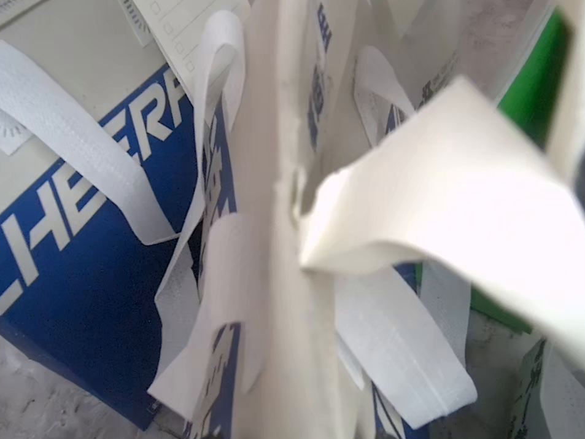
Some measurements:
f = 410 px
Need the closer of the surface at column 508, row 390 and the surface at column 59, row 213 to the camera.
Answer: The surface at column 59, row 213.
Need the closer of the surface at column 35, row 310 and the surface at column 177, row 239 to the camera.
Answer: The surface at column 35, row 310.
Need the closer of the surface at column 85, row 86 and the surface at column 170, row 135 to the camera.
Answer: The surface at column 85, row 86.
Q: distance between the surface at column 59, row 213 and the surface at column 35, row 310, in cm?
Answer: Around 4.1cm.
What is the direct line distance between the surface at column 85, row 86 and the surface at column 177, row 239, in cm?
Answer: Around 8.6cm.
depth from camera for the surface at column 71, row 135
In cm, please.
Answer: Around 17.0cm.
